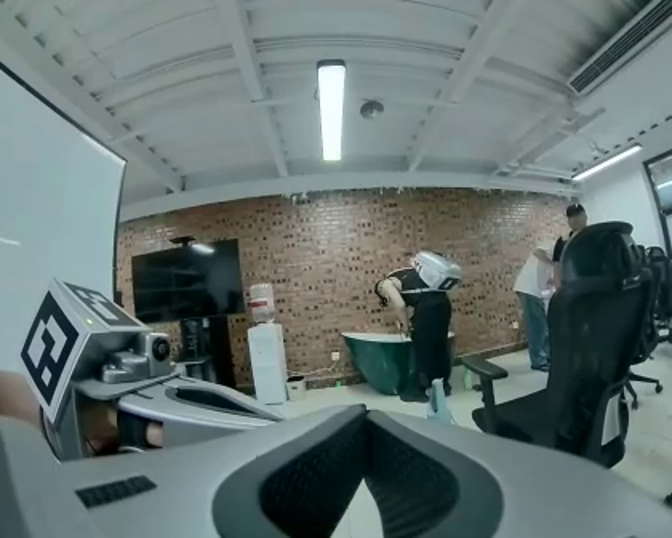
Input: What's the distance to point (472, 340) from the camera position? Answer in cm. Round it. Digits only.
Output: 280
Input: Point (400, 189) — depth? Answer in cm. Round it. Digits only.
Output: 308
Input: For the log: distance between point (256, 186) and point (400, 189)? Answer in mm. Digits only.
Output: 1872
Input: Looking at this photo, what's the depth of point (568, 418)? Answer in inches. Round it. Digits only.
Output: 18
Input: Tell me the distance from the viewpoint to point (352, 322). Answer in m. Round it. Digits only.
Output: 2.83
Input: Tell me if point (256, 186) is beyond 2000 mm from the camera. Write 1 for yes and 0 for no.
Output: 1
